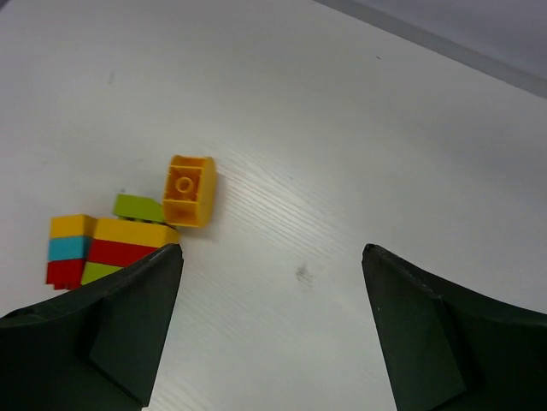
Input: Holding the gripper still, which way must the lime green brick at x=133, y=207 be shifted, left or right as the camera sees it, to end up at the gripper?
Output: Right.
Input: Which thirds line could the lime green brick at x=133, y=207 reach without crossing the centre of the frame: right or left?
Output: Left.
